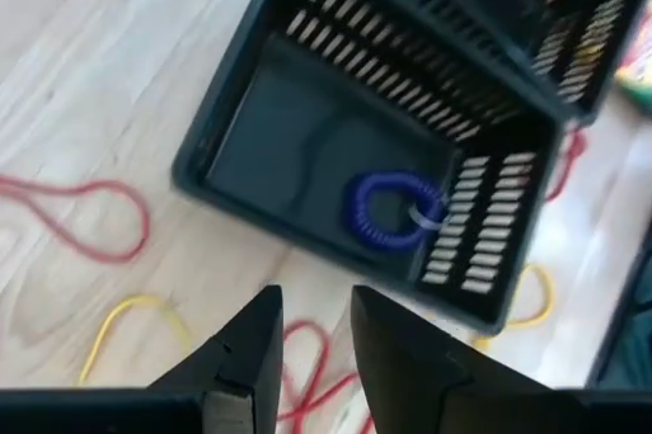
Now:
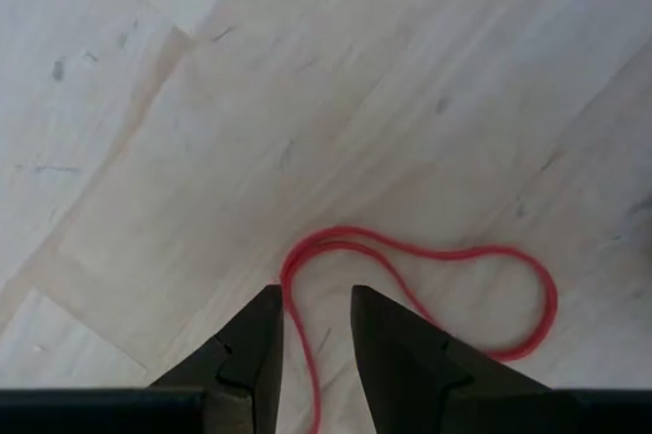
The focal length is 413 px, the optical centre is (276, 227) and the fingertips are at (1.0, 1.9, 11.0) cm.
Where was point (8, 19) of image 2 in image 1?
out of view
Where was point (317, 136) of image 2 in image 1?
out of view
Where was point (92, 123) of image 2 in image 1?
out of view
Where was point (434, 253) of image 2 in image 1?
[63, 190]
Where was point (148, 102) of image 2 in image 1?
out of view
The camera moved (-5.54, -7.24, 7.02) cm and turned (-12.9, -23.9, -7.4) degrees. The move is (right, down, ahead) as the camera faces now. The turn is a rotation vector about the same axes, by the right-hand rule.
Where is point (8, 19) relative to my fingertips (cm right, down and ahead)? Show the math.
Match in image 1: out of view, so can't triangulate
Depth by eye ≈ 11.8 cm
Right of the camera ≈ -7.8 cm
Down from the camera ≈ -6.0 cm
From the fingertips = (right, down, depth) - fingertips = (-7.8, -6.0, 11.8) - (1.0, 1.9, 11.0) = (-8.8, -7.9, 0.8) cm
Is that point where the fingertips would close? no
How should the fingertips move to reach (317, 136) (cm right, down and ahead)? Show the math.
Match in image 1: out of view, so can't triangulate
Depth by eye ≈ 11.6 cm
Right of the camera = (x - centre x) · depth / focal length = (317 - 276) · 11.6 / 413 = 1.2 cm
Down from the camera = (y - centre y) · depth / focal length = (136 - 227) · 11.6 / 413 = -2.6 cm
From the fingertips = (right, down, depth) - fingertips = (1.2, -2.6, 11.6) - (1.0, 1.9, 11.0) = (0.2, -4.5, 0.6) cm
Is that point where the fingertips would close? no
